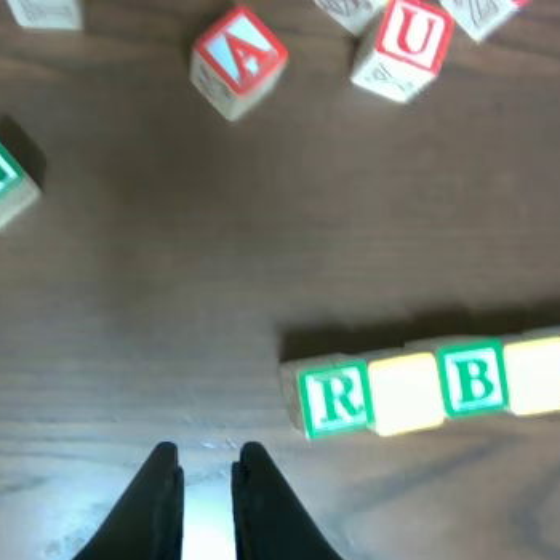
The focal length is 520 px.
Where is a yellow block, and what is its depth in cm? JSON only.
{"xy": [408, 407], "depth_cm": 21.7}
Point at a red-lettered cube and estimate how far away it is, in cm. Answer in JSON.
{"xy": [400, 55], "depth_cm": 22.4}
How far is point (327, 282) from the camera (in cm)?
24.7
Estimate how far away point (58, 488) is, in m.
0.230
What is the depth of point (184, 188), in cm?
24.3
